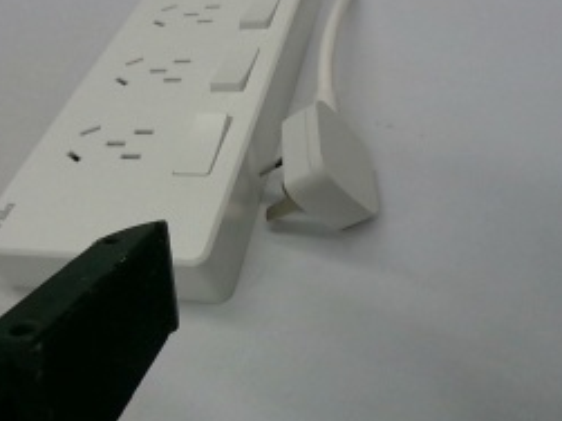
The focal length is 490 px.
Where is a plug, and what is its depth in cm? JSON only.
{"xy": [330, 189], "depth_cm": 15.3}
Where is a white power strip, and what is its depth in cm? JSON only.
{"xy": [155, 151], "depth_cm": 17.6}
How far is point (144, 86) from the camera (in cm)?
20.2
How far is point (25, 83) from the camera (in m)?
0.256
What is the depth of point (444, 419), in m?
0.132
